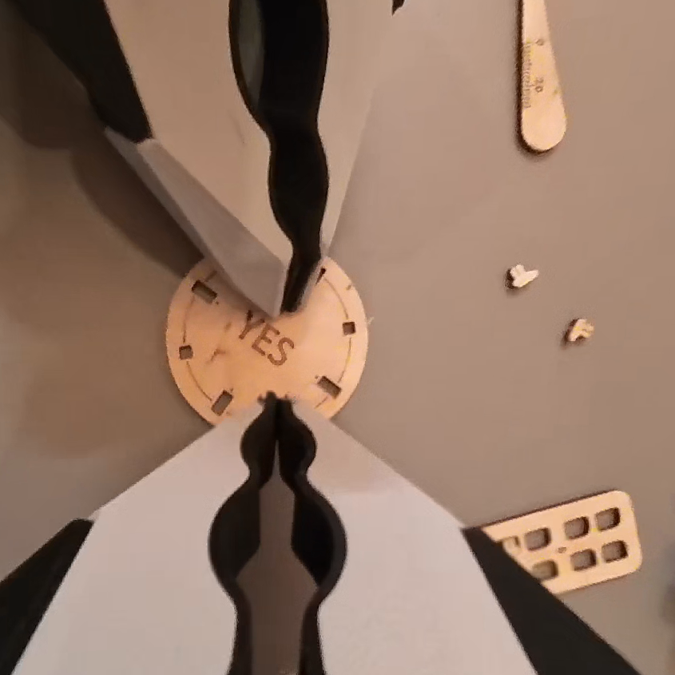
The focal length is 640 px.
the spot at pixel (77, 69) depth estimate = 9.9 centimeters
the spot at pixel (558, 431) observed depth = 18.5 centimeters
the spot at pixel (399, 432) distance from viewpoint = 17.8 centimeters
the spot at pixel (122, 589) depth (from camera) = 7.6 centimeters
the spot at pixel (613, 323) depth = 18.9 centimeters
